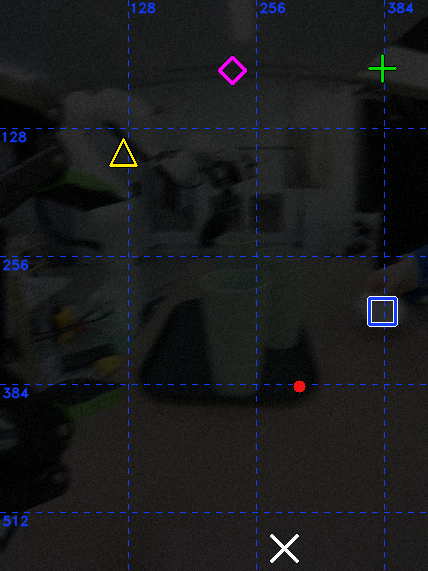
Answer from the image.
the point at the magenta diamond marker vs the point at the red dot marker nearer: point at the red dot marker
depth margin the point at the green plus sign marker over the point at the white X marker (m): 2.6
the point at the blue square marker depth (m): 0.5
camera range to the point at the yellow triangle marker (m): 4.1
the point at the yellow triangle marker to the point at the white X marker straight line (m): 4.5
